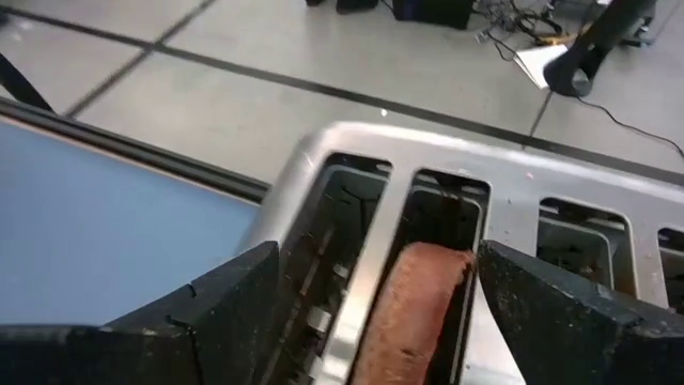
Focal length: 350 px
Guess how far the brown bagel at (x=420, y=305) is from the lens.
110 mm
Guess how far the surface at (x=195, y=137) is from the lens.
1457 mm
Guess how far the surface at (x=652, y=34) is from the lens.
1705 mm
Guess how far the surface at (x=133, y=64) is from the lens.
1736 mm
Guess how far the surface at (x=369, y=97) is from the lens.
1579 mm
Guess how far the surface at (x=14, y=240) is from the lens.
349 mm
